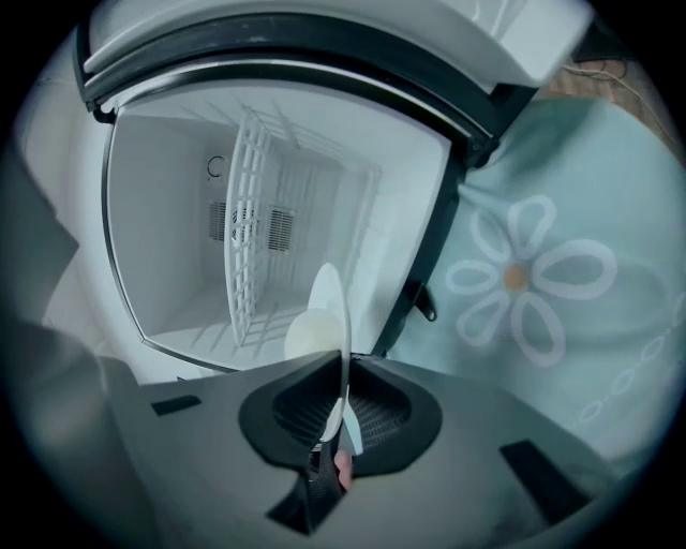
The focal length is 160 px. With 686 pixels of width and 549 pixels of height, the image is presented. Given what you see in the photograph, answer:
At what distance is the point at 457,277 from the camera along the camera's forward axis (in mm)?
154

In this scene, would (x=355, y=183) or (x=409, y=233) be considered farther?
(x=355, y=183)

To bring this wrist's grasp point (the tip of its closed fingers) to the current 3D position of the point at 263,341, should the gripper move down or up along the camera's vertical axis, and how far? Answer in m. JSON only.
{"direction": "down", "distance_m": 0.075}

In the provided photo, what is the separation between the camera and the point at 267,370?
69mm

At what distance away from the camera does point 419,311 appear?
7.86 inches

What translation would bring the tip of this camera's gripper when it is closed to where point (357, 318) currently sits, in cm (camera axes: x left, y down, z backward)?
(-2.9, 2.7, -16.3)

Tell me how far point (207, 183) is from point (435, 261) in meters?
0.444

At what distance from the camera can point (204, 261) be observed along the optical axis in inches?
12.68

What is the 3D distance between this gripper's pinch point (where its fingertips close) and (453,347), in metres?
0.127

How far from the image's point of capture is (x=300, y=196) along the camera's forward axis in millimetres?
306

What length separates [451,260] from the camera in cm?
16.4

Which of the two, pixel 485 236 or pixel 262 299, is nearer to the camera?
pixel 485 236

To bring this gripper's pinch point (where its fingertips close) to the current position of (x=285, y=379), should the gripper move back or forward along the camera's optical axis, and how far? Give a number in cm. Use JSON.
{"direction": "back", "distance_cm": 4.2}

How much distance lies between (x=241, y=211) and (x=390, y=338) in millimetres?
274

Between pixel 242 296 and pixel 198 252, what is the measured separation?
0.696ft

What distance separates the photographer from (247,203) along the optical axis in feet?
0.625

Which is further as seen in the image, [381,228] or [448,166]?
[381,228]

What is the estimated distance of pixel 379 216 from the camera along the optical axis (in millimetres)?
247

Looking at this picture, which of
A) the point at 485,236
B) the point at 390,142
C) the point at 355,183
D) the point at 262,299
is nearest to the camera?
the point at 485,236

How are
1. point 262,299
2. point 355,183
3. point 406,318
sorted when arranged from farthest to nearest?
point 262,299 → point 355,183 → point 406,318

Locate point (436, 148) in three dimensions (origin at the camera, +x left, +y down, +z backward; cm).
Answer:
(-9.1, -12.3, -12.5)

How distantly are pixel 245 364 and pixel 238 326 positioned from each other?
6.3 centimetres

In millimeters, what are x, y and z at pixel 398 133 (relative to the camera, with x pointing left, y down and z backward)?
(-54, -140, -129)

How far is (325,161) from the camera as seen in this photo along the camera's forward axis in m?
0.279

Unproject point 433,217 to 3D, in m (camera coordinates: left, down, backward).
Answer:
(-0.095, -0.059, -0.155)

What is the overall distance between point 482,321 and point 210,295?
486 mm

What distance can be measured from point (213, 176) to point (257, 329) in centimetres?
33.0
